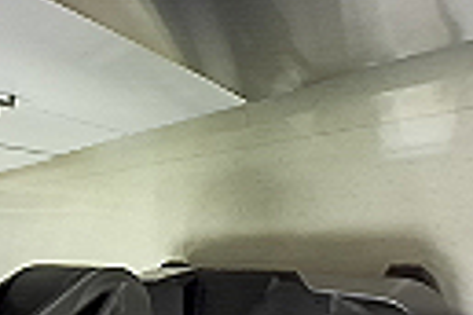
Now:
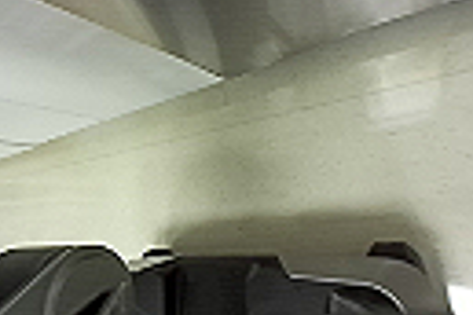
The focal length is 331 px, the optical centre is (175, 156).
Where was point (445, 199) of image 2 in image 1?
[461, 227]
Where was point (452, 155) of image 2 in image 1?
[469, 185]
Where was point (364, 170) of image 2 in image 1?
[382, 195]
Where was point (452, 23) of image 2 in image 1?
[469, 61]
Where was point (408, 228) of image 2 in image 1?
[424, 253]
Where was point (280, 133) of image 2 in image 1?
[300, 156]
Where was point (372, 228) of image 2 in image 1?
[388, 251]
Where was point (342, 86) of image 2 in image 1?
[362, 114]
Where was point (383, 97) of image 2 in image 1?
[401, 126]
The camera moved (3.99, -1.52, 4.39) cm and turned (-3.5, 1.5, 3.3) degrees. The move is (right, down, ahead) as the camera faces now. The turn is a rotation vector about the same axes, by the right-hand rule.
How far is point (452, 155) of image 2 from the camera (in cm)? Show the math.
Match in image 1: (469, 185)
Lens distortion: small
Corrected for the turn = (469, 185) rotated by (3.5, -1.5, -3.3) degrees = (454, 148)
Shift in y = 148 − 155 = -7 px, too small to triangulate
Depth by eye ≈ 62.2 cm
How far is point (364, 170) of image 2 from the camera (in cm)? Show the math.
Match in image 1: (382, 195)
Lens distortion: small
Corrected for the turn = (382, 195) rotated by (3.5, -1.5, -3.3) degrees = (371, 163)
Shift in x = 371 − 364 = 7 px, too small to triangulate
Depth by eye ≈ 71.4 cm
